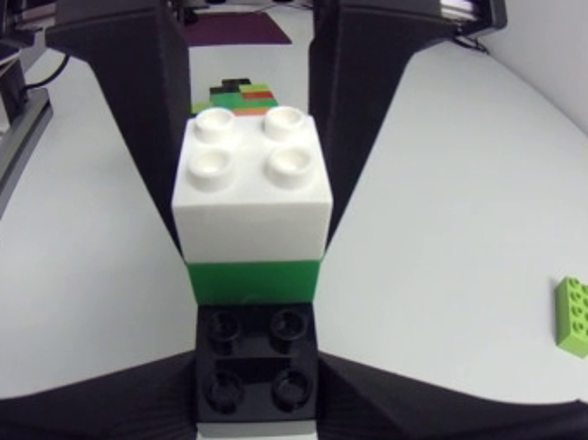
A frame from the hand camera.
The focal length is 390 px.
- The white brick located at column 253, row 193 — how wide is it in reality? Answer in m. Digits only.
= 0.030
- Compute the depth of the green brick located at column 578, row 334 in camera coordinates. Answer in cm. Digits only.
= 21.7
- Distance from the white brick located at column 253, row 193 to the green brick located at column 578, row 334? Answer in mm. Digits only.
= 284
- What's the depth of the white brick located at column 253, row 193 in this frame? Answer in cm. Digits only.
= 7.5
